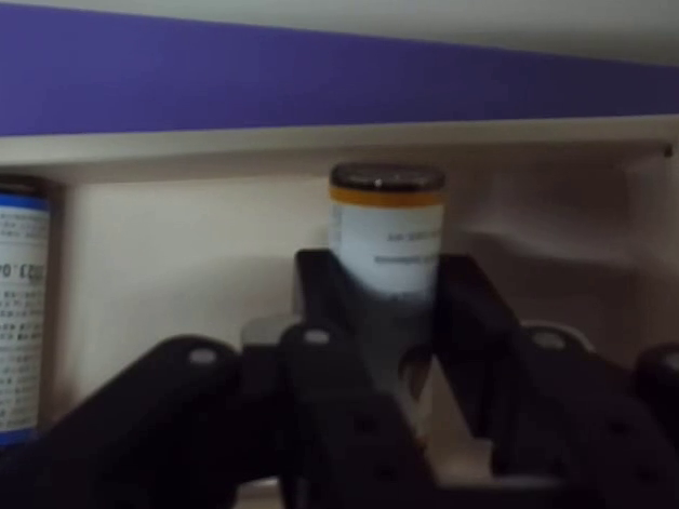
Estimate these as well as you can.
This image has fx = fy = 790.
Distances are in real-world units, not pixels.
Say how far point 157,208 is from point 594,309. Reply in plain English.
Answer:
In the real scene, point 157,208 and point 594,309 are separated by 0.115 m, point to point.
Estimate the camera's range to point 228,480. Reply in plain English.
Answer:
Point 228,480 appears at a camera distance of 0.122 m.
How far away does point 454,380 sit from the point where this was shot? Reply in plain English.
Answer:
The distance between the lens and point 454,380 is 0.158 m.
Is the camera closer to point 157,208 than to point 374,315? (Y/N)
Answer:
N
Find the depth of point 147,112. Reply in plain English.
Answer:
The camera is separated from point 147,112 by 0.202 m.
How far does point 527,124 lie from the point of view of this shot? Reply in plain English.
Answer:
Relative to the camera, point 527,124 sits at a depth of 0.191 m.
Estimate how far from the lens point 594,309 is. Reply in plain English.
Answer:
From the lens, point 594,309 is about 0.213 m away.
